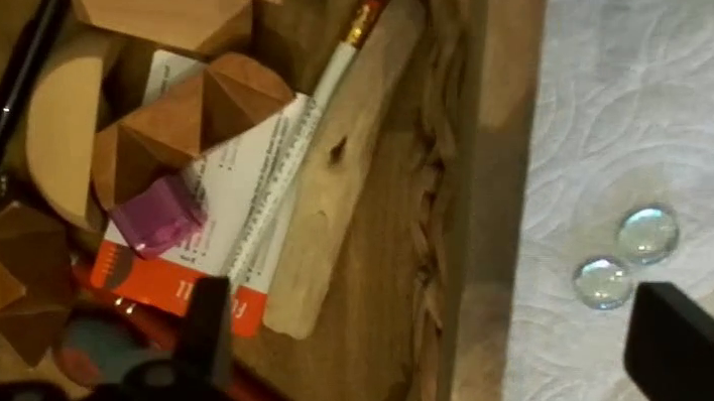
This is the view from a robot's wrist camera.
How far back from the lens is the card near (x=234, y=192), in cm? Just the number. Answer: 26.0
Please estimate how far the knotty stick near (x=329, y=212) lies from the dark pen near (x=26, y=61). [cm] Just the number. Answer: 11.6
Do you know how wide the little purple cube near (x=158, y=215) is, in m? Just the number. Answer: 0.029
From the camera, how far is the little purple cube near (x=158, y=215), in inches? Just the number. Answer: 9.9
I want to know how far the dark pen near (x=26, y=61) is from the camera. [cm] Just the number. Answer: 25.5
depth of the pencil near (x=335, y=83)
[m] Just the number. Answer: 0.246
